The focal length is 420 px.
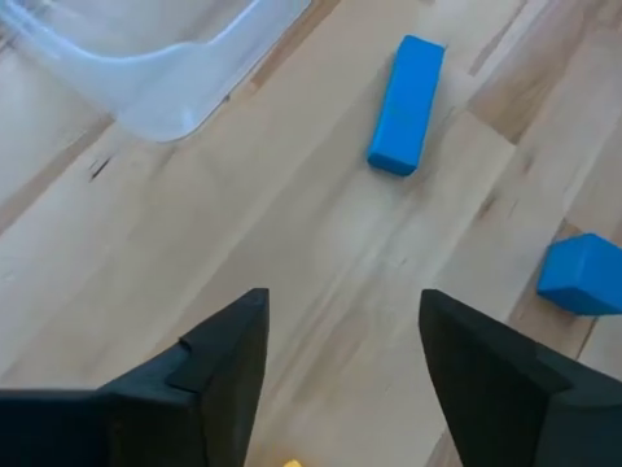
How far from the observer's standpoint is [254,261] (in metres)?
0.21

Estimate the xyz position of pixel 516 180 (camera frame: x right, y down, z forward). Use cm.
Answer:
(11.8, -3.0, 23.9)

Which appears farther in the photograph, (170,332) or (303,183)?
(303,183)

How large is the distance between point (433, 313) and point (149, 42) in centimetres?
21.0

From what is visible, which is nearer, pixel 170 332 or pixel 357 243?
pixel 170 332

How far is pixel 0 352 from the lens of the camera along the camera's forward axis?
0.18 meters

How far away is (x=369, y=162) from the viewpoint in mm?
224

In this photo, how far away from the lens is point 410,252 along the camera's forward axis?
0.22 metres

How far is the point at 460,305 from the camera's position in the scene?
0.10 m

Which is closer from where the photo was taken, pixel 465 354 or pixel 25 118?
pixel 465 354

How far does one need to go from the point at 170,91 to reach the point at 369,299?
14.9 centimetres

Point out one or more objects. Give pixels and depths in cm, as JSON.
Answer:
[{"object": "blue bar", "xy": [406, 105], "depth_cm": 22.2}]

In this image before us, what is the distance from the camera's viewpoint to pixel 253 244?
0.21m

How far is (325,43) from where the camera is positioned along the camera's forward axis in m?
0.24

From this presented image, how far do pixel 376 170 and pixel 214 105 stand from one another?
0.304ft

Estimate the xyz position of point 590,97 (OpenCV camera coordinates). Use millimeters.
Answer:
(175, -85, 260)

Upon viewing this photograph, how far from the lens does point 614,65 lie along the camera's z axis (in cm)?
26.8

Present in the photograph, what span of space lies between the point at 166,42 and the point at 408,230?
0.16 metres
